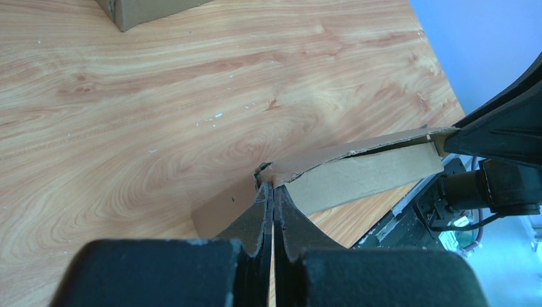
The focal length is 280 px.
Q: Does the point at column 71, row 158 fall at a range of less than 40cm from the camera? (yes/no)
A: yes
